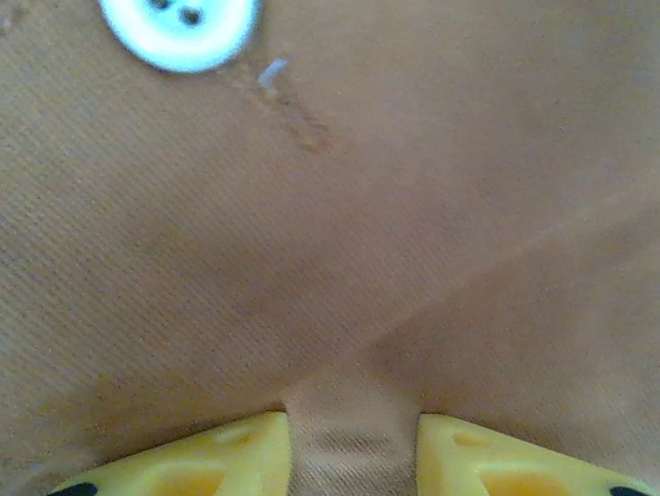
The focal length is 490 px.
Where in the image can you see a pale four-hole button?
[177, 9]

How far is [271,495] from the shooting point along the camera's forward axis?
0.077 meters

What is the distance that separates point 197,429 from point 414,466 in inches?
1.59

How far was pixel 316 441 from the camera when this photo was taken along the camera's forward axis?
8.7cm

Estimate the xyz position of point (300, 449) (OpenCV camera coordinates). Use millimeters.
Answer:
(-5, 36, 86)

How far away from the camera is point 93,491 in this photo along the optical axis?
63mm

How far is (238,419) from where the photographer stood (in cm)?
8.5

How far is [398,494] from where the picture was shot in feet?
0.296

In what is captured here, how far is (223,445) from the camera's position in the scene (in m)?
0.075

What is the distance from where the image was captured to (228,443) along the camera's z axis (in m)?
0.076

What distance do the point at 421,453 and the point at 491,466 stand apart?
15mm

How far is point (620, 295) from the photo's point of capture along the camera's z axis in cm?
9.4

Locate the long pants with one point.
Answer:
(480, 204)

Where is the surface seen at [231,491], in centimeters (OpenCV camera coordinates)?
(-1.3, 3.2, 6.3)
